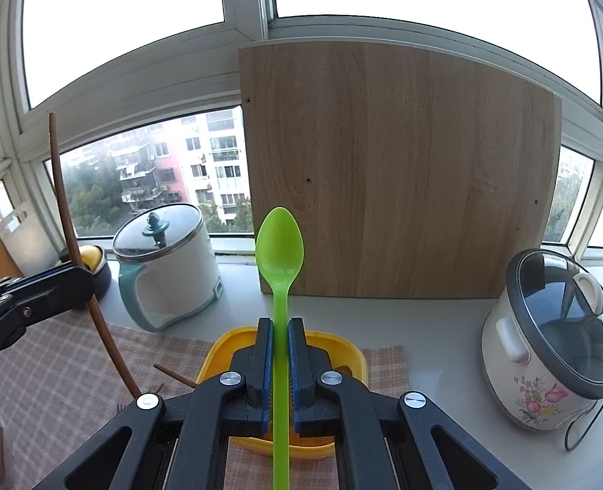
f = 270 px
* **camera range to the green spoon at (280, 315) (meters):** 0.12
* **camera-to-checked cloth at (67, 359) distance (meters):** 0.33
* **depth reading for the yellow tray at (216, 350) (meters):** 0.23
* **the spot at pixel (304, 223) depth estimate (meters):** 0.41
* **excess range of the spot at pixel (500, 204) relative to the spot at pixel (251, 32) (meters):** 0.05
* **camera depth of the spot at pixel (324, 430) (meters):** 0.07
